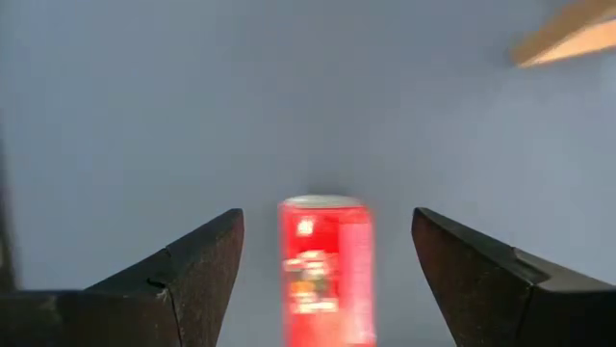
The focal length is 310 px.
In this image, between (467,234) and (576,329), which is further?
(467,234)

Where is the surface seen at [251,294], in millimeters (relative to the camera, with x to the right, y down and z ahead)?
(-46, 106, 272)

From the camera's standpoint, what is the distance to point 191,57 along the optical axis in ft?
0.921

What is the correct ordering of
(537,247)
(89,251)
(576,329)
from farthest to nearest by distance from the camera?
(89,251) → (537,247) → (576,329)

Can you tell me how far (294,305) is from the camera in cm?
14.9

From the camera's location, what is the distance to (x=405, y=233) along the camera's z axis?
0.264 metres

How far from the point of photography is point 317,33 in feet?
0.897

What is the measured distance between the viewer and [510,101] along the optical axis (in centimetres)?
26.1

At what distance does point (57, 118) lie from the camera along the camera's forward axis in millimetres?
288

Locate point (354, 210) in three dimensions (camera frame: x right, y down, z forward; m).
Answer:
(0.024, 0.018, 0.152)

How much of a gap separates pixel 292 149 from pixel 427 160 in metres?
0.115

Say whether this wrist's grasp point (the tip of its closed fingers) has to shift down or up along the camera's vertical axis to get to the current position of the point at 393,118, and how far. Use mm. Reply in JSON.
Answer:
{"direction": "up", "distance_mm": 64}

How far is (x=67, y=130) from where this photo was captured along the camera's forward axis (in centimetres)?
28.7

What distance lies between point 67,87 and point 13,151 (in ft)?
0.259

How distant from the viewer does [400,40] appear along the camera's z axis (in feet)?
0.880

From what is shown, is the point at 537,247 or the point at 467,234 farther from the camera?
the point at 537,247

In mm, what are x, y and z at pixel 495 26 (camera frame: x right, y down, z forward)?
(160, -123, 263)

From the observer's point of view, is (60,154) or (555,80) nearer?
(555,80)

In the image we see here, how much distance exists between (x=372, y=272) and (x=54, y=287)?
28.8 cm

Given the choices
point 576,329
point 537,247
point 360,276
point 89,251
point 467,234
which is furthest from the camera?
point 89,251

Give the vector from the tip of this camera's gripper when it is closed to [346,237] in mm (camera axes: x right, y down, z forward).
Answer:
(9, 12, 40)

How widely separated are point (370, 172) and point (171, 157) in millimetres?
175

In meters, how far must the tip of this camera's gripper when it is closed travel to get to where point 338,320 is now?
0.063

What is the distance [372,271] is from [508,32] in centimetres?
23.1

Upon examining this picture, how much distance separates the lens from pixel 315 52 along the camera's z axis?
0.273 metres

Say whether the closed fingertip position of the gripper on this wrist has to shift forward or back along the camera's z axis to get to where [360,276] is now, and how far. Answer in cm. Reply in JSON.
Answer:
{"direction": "forward", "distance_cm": 4.3}

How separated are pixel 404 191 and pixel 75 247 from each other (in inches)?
11.76
